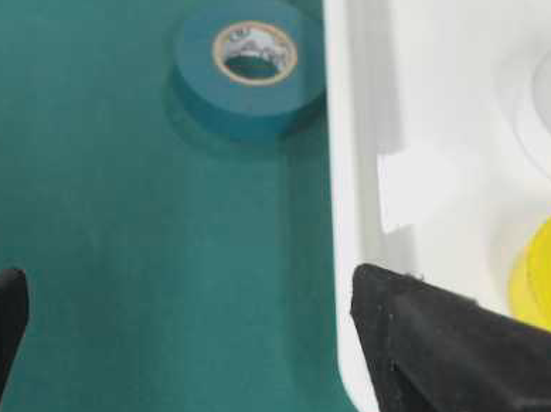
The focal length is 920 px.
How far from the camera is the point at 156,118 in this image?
0.398 metres

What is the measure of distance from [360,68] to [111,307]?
15.1cm

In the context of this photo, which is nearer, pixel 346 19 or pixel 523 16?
pixel 346 19

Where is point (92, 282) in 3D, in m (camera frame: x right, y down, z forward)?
(-0.070, 0.029, 0.349)

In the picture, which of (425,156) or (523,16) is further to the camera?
(523,16)

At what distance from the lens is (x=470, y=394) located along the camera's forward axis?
0.340 ft

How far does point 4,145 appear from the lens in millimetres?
379

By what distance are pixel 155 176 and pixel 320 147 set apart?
7.3 centimetres

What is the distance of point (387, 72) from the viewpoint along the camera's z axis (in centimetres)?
42.6

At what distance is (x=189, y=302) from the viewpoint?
0.351m

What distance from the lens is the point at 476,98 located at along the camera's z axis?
426 millimetres

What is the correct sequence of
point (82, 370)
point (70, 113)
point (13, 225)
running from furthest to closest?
point (70, 113) > point (13, 225) > point (82, 370)

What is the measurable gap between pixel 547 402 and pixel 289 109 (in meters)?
0.302

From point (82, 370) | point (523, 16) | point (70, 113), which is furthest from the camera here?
point (523, 16)

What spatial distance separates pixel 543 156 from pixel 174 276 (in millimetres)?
165

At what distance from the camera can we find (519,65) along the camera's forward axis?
1.447ft

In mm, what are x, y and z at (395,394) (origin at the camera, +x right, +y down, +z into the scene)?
(17, 27, 134)

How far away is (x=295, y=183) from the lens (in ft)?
1.276

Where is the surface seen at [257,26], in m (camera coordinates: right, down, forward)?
(-0.008, -0.080, 0.417)

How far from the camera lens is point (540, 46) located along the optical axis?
1.477 feet

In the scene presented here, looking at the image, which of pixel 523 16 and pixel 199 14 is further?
pixel 523 16

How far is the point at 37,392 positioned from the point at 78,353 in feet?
0.069

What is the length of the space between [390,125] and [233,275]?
0.104 metres
